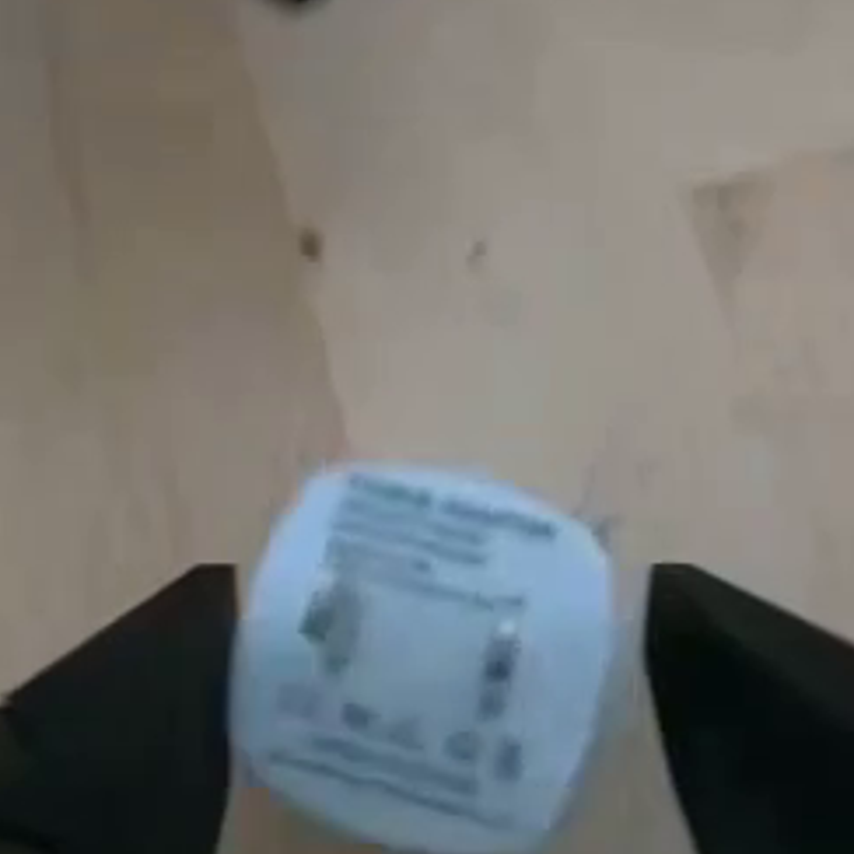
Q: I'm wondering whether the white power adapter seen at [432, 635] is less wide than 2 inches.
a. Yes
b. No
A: a
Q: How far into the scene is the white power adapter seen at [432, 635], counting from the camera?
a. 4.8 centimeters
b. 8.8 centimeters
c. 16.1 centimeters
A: b
